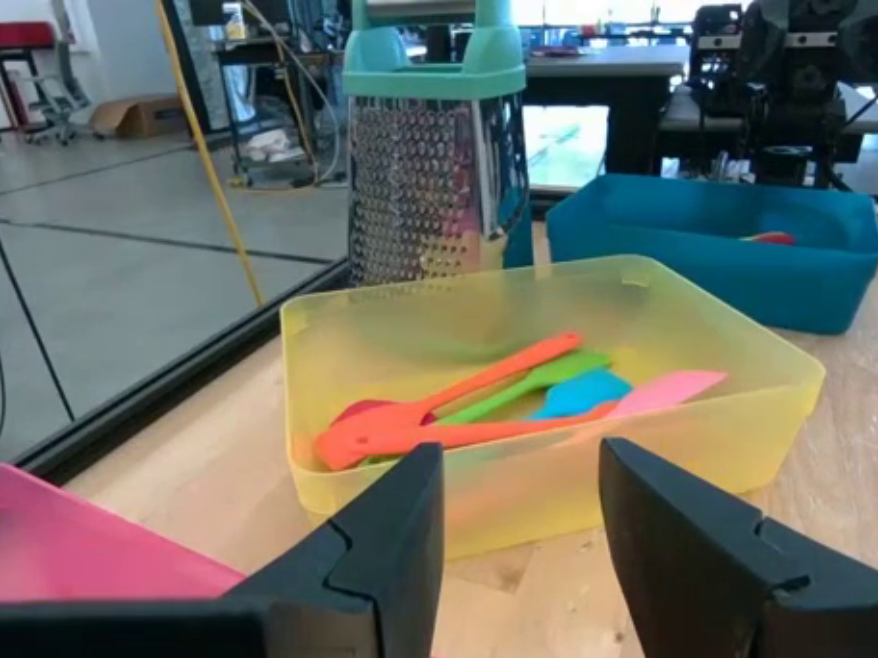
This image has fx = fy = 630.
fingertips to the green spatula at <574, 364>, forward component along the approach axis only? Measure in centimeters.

29.3 cm

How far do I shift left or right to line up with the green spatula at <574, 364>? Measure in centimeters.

6.7 cm right

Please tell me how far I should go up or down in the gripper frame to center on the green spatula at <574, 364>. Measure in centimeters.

9.4 cm down

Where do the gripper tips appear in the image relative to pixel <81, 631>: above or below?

above

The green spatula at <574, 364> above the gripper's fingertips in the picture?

yes

